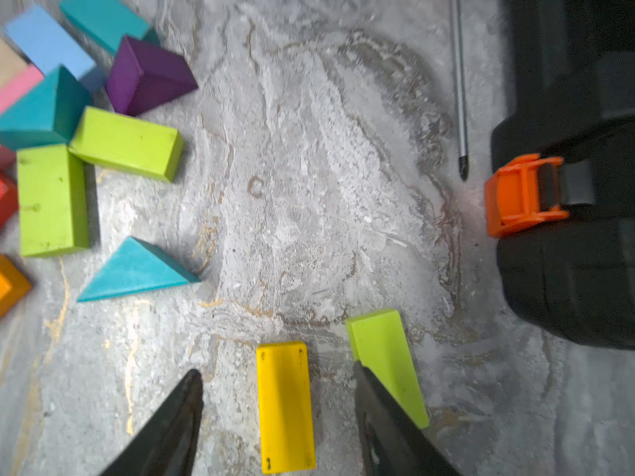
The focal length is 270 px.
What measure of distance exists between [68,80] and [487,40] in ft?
1.008

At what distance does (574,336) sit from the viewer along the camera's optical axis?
157mm

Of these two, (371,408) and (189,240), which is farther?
(189,240)

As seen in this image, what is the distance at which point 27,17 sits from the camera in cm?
14.6

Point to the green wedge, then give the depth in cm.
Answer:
[385, 357], 16.1 cm

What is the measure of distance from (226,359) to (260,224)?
0.263 ft

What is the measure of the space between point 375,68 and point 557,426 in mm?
256

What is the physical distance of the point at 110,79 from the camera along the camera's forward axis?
158 mm

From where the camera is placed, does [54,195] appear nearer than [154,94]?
Yes

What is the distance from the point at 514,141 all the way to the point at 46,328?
30.4 cm

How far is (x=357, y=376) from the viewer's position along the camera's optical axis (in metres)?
0.096

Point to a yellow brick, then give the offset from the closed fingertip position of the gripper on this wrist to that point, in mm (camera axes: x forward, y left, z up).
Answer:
(285,406), offset (50, 5, -37)

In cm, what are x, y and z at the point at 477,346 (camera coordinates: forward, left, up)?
(19.1, -10.2, -6.6)

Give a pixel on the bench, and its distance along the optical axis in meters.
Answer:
(303, 186), 0.182 meters

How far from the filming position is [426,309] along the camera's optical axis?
0.187 meters

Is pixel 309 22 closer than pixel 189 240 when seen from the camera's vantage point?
No

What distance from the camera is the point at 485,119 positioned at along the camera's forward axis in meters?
0.220

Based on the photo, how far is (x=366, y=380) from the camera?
8.8 cm

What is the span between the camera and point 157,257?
0.428ft

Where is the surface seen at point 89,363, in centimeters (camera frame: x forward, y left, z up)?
(13.9, 13.3, -6.8)
